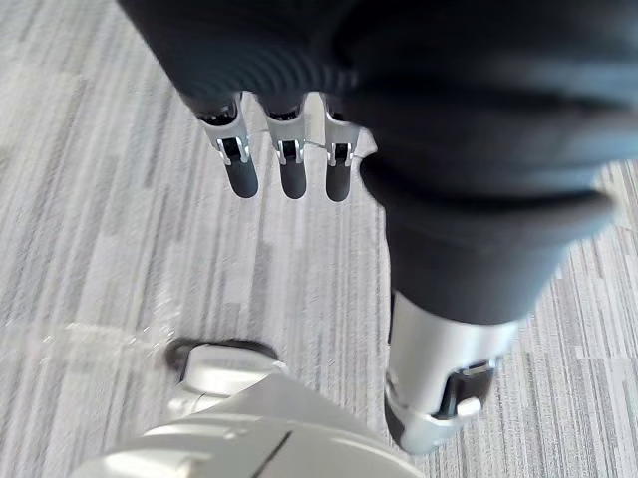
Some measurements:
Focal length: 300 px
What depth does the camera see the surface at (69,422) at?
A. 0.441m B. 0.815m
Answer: A
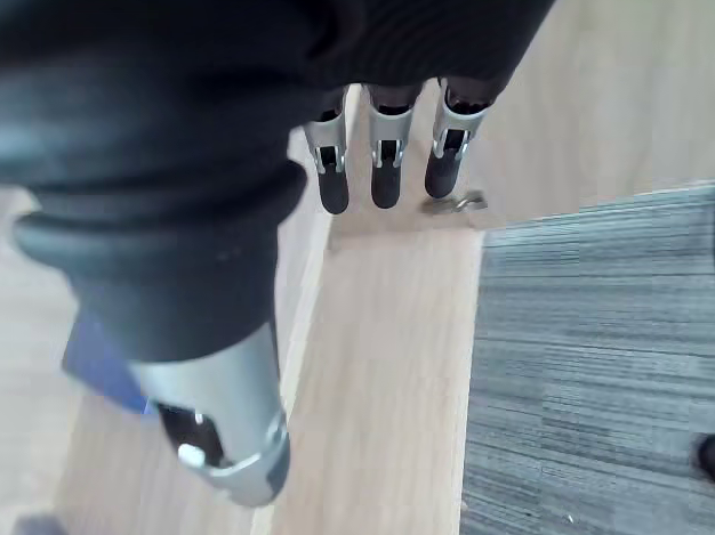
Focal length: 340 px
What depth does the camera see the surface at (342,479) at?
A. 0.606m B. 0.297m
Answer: A
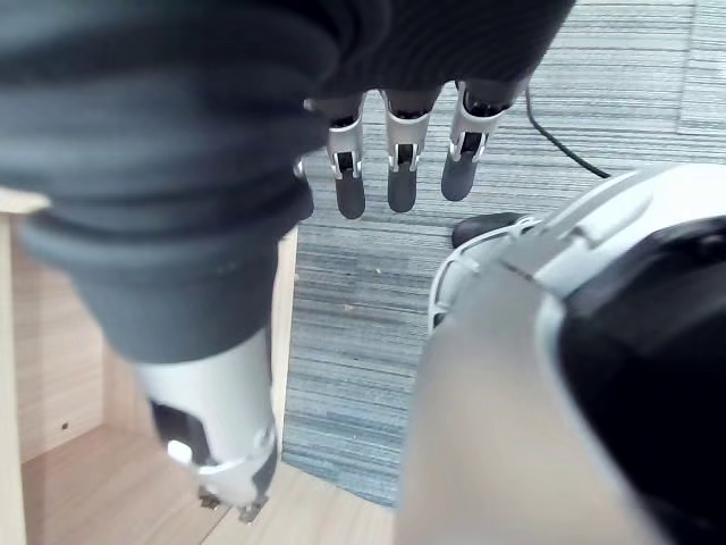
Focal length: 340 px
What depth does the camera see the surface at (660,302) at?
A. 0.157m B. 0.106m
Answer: B
